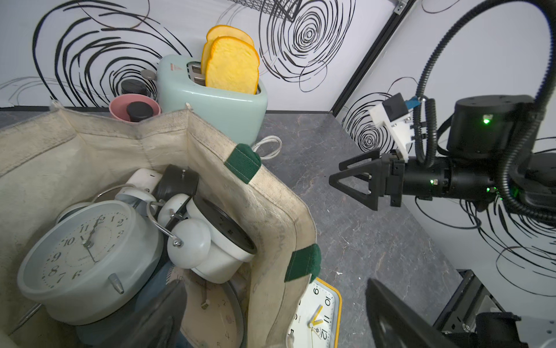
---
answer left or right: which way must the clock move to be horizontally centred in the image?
Right
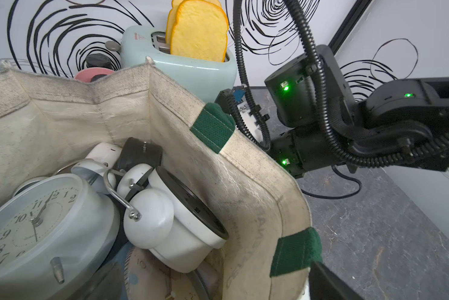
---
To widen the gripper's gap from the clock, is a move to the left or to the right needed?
Right
